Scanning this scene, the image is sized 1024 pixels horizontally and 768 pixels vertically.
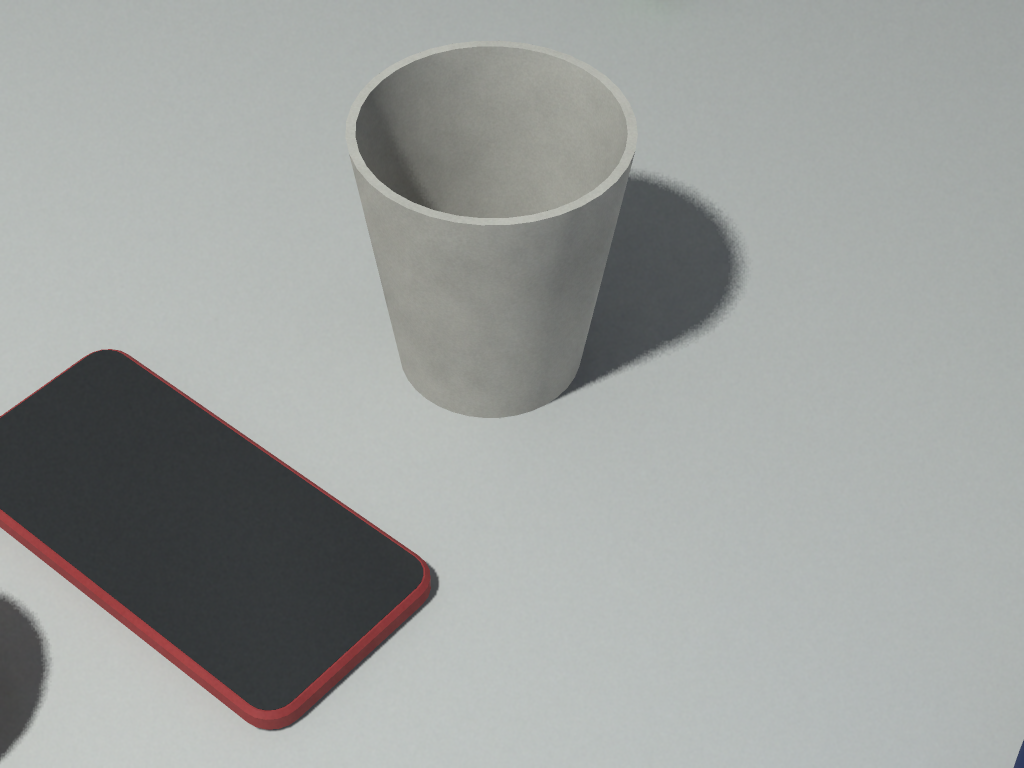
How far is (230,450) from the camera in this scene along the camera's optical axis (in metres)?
0.57

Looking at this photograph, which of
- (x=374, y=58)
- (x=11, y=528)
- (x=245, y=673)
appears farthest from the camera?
(x=374, y=58)

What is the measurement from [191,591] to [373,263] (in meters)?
0.16

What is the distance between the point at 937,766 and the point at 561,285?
0.17 meters

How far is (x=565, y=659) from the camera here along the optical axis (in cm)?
52.7

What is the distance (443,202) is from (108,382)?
12.4 centimetres

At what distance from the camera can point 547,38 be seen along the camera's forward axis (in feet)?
2.41

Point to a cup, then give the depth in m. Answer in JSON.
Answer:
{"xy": [491, 157], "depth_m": 0.596}

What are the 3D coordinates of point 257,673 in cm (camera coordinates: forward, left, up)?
(51.2, 7.2, -8.2)

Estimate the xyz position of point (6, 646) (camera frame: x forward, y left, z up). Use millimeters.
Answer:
(527, 147, -76)

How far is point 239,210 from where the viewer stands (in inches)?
25.96

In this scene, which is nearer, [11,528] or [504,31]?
[11,528]

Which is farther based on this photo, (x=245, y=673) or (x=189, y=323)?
(x=189, y=323)

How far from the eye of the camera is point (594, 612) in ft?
1.77

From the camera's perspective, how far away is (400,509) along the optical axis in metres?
0.56

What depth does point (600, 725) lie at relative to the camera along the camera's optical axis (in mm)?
511

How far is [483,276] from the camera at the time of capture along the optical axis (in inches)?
20.92

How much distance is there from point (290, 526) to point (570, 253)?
11.8 centimetres
